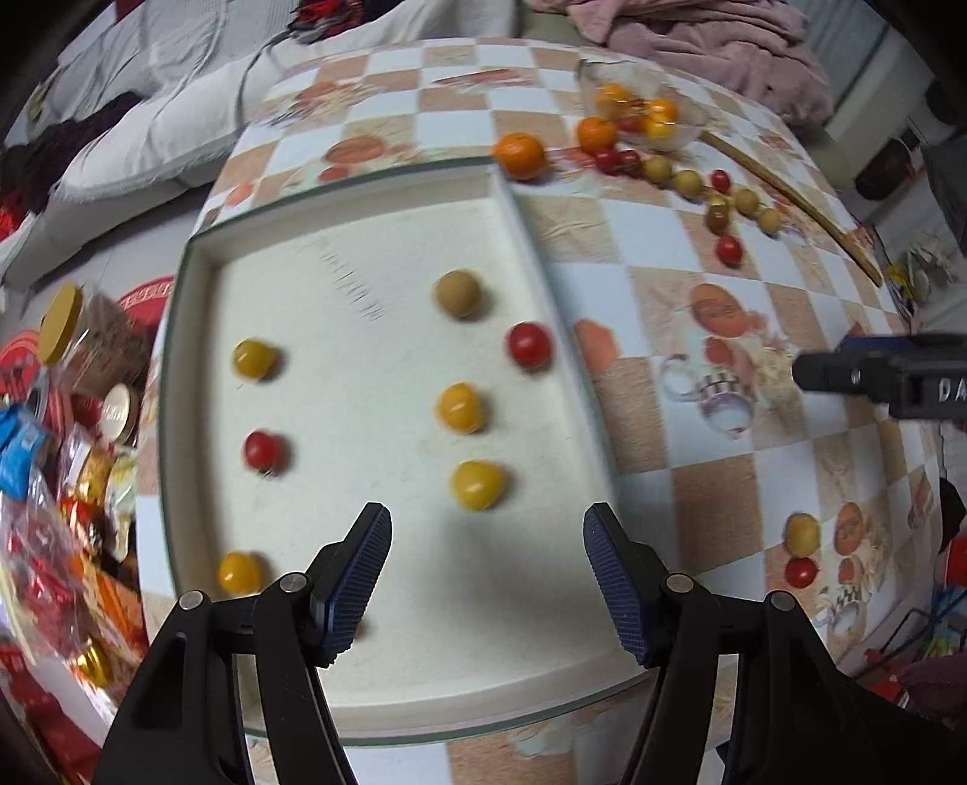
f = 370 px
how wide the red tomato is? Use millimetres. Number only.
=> 22
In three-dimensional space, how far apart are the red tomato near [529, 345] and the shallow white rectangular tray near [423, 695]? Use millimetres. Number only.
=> 178
